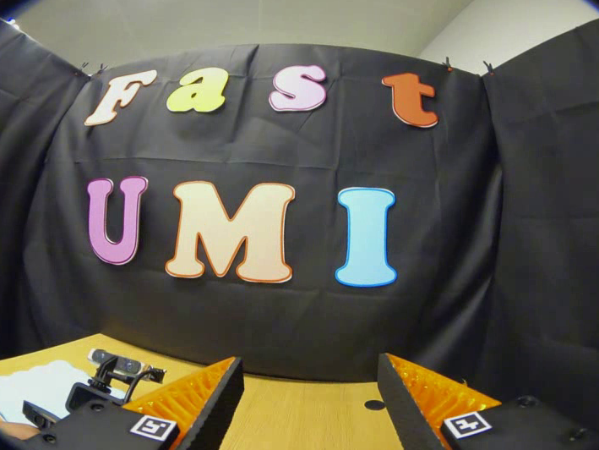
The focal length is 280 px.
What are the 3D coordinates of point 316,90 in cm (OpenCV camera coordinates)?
(5.3, -54.2, 84.9)

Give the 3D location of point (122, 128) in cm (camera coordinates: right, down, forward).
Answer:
(-69.8, -44.1, 83.5)

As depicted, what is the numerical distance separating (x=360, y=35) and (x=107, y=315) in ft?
9.215

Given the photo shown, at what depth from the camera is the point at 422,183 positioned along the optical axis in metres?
0.777

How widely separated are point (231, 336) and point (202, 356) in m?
0.144

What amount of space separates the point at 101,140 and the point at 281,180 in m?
0.789

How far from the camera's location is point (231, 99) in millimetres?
847

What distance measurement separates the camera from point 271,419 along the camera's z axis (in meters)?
0.497

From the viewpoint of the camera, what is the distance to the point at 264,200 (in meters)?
0.784

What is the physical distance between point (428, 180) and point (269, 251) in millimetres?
549

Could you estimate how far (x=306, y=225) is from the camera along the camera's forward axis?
2.542ft

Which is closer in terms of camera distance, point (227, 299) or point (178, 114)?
point (227, 299)

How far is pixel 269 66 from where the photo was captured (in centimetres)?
87.6

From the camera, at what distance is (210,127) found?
83.0 centimetres

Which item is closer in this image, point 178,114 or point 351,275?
point 351,275

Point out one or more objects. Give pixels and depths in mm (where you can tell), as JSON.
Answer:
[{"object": "suitcase", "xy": [30, 384]}, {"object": "bench", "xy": [308, 436], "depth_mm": 435}]

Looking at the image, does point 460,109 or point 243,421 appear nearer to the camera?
point 243,421

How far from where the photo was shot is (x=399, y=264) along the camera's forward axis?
0.734m
